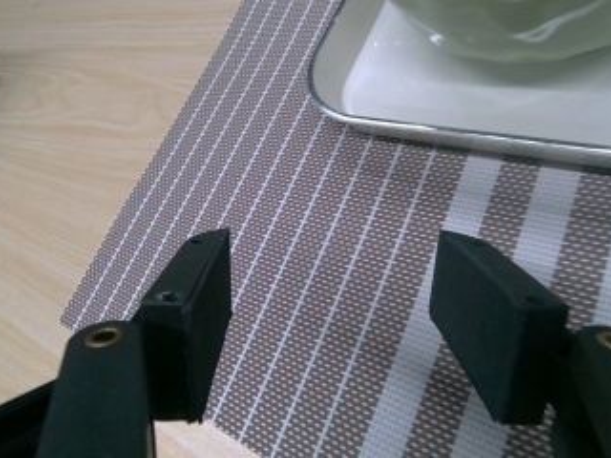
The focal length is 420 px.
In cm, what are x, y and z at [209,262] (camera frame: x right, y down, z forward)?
(-2.0, 0.7, 8.4)

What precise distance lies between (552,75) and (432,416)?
119mm

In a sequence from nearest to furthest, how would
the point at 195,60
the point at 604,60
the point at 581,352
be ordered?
1. the point at 581,352
2. the point at 604,60
3. the point at 195,60

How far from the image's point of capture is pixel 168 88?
237mm

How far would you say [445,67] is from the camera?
163mm

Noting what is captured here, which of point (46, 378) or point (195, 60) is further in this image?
point (195, 60)

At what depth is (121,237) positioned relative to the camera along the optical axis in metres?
0.20

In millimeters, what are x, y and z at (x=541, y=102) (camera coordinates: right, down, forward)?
(79, -43, 141)

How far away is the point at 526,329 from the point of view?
0.221 ft

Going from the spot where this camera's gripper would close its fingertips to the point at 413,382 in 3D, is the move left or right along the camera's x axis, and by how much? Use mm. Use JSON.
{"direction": "right", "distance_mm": 27}

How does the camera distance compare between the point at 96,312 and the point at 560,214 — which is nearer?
the point at 560,214

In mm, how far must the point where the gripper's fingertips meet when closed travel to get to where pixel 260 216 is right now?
65

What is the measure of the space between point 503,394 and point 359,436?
63 millimetres

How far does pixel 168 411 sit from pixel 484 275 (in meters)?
0.06

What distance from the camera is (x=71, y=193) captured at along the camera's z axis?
233 mm

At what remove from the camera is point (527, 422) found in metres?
0.07

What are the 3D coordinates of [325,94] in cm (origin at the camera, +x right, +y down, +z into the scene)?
(0.8, -5.4, 16.7)

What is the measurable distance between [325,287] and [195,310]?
0.262 ft

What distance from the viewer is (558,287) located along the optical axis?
0.12 m

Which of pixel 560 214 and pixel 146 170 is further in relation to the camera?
pixel 146 170

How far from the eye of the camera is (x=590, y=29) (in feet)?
0.42

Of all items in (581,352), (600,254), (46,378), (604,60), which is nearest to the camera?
(581,352)

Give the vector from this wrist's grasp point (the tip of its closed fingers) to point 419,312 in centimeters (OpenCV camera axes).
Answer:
(3.1, 2.0, 1.9)

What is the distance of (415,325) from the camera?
0.13 m

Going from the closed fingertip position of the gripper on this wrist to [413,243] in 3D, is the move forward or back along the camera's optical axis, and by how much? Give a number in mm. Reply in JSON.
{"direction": "forward", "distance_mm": 29}

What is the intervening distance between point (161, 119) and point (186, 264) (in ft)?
0.56

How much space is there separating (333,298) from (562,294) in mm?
68
